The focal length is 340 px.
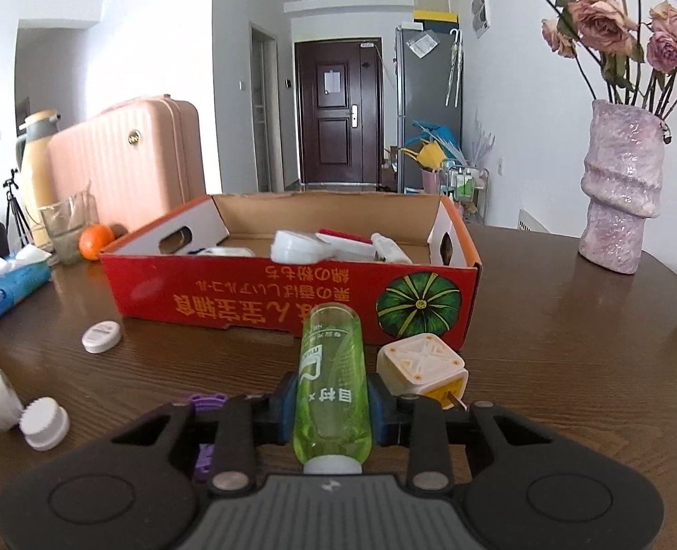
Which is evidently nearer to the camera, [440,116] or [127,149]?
[127,149]

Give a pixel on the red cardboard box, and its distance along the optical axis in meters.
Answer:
(286, 294), 0.242 meters

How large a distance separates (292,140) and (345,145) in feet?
2.430

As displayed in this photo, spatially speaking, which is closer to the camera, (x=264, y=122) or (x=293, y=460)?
(x=293, y=460)

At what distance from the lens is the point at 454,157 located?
7.148 ft

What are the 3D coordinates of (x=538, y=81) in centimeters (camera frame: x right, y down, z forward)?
(77.3, -76.8, 99.6)

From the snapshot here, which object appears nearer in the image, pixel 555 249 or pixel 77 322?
pixel 77 322

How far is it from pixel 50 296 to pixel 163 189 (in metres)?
0.236

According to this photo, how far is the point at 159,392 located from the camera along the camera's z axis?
205 millimetres

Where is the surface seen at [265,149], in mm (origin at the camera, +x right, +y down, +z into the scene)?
(-828, -1458, 3680)

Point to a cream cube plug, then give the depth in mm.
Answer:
[421,368], 181 mm

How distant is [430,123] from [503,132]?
1.117 meters

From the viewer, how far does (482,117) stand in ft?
6.259

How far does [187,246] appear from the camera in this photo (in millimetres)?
394

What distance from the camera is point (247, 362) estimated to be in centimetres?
23.8

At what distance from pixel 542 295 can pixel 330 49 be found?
15.527 feet

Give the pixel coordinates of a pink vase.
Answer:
(620, 189)

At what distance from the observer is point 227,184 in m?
2.831

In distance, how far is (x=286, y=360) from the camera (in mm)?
240

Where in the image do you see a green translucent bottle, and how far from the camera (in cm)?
[331, 373], 12.3 cm

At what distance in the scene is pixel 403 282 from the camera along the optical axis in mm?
221
